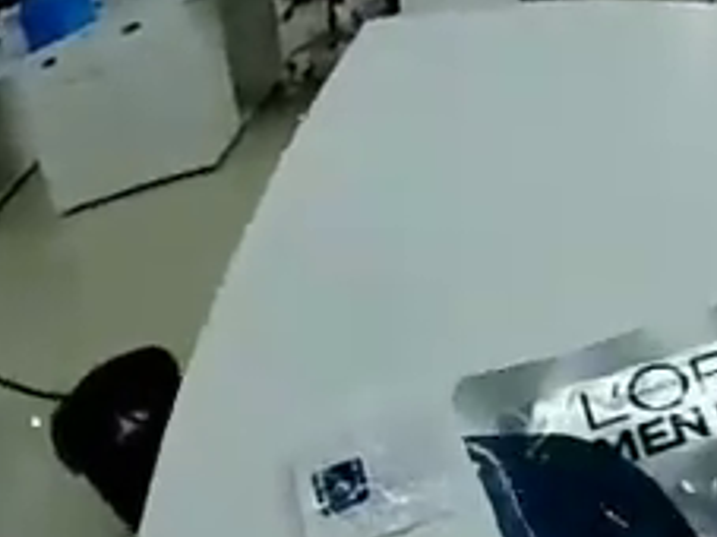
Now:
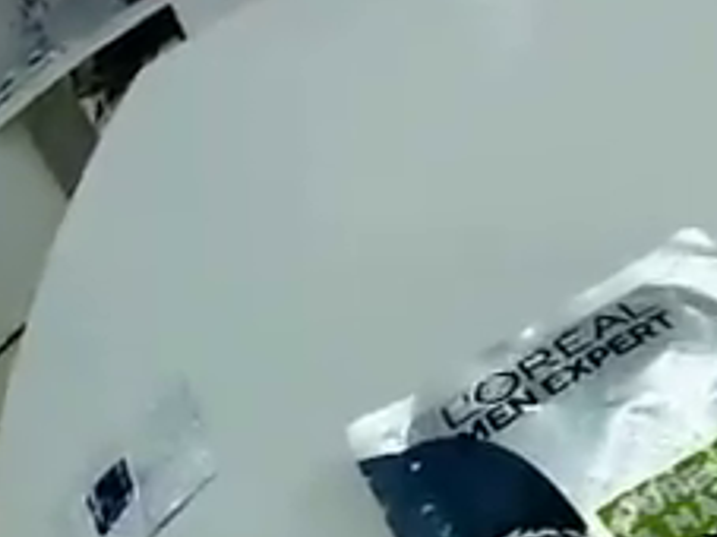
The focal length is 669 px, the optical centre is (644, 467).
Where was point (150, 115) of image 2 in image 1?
[376, 87]
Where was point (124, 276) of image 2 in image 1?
[355, 266]
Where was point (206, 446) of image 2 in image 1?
[448, 484]
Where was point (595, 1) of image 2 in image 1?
out of view
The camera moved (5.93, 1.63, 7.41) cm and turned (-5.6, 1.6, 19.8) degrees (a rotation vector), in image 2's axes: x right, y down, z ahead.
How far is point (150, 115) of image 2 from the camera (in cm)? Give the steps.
Same point in image 1: (376, 87)
Lens distortion: too large to triangulate
Estimated depth ≈ 42.5 cm
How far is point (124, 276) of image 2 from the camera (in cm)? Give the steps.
Same point in image 1: (355, 266)
Lens distortion: too large to triangulate
Estimated depth ≈ 25.9 cm
